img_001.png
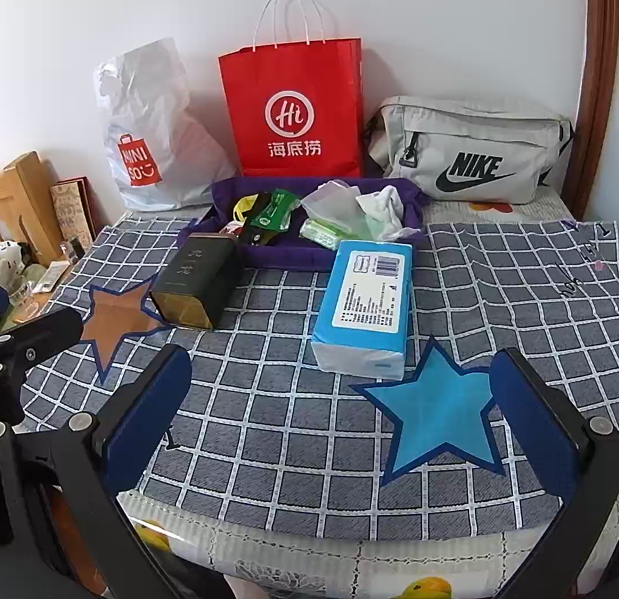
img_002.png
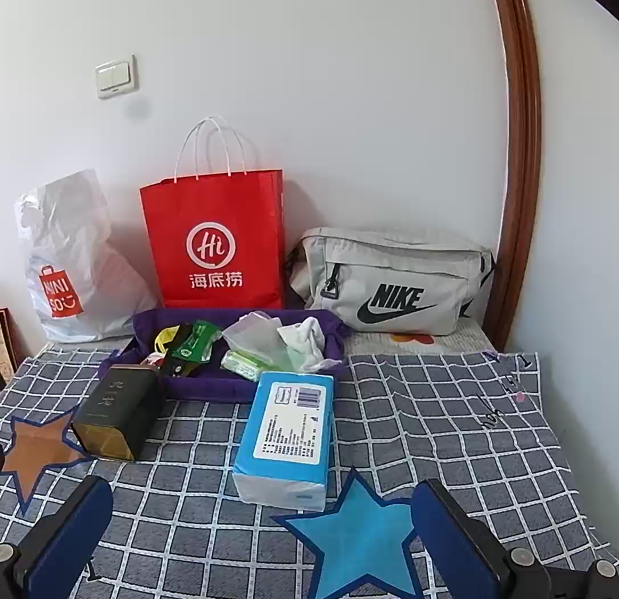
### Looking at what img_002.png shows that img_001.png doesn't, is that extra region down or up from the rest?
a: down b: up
b

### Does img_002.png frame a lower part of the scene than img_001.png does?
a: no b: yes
a

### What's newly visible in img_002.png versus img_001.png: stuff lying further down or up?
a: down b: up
b

